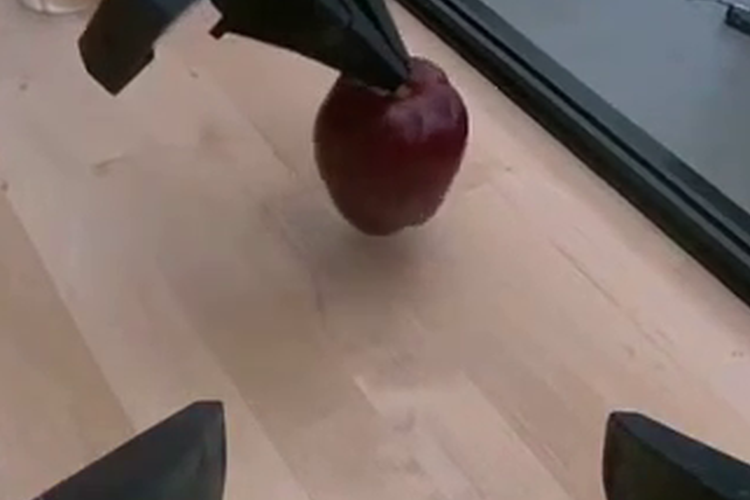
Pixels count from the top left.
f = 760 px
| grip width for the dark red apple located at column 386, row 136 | 73 millimeters. |
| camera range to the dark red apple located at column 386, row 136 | 343 millimeters. |
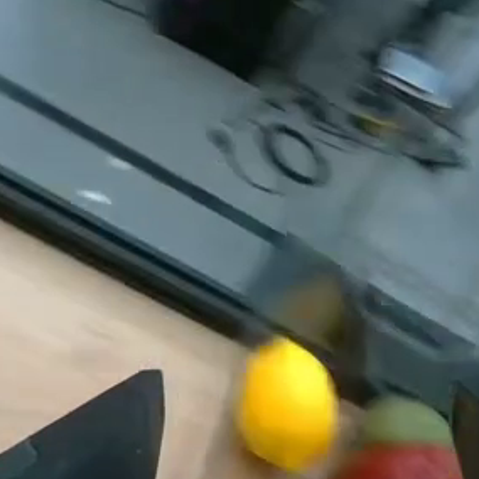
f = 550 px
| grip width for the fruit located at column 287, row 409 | 48 millimeters. |
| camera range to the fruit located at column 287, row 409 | 265 millimeters. |
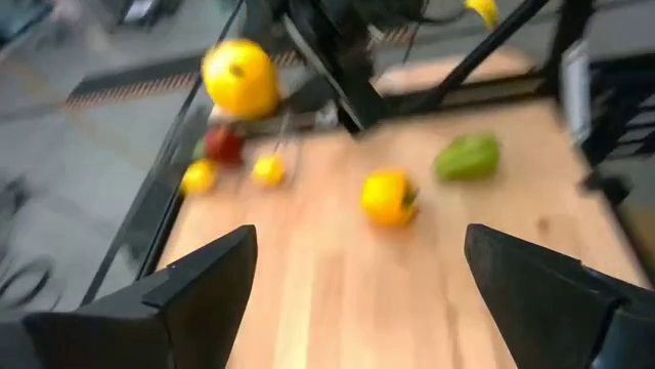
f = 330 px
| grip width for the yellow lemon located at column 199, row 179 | 61 millimeters. |
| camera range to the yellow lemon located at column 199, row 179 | 646 millimeters. |
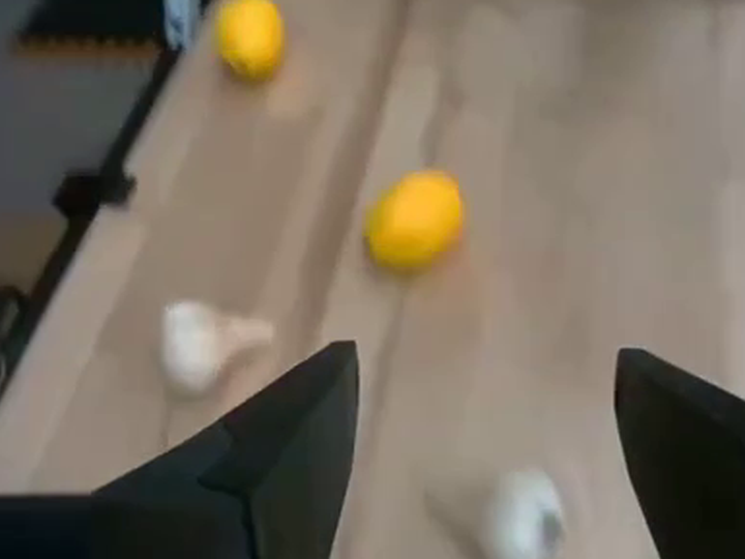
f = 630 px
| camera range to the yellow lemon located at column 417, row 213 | 363 millimeters. |
